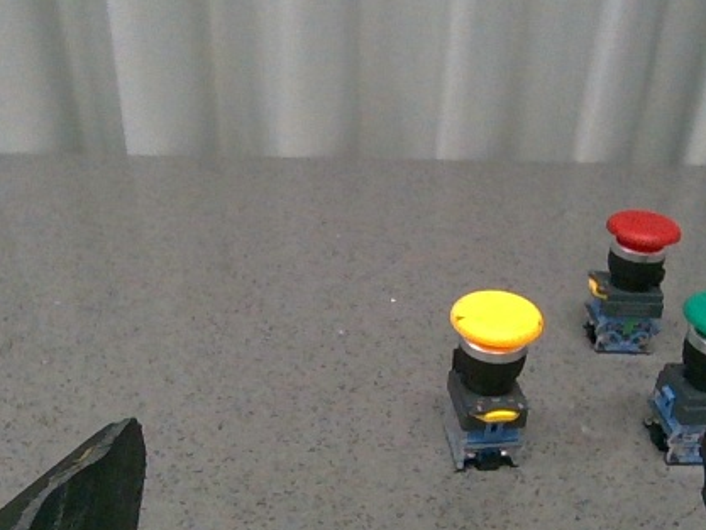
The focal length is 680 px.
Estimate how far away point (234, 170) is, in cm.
67.6
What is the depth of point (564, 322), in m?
0.419
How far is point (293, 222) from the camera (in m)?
0.555
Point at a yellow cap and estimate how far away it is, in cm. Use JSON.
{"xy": [495, 320], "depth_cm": 28.1}
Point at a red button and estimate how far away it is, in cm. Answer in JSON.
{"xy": [642, 231], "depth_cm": 35.8}
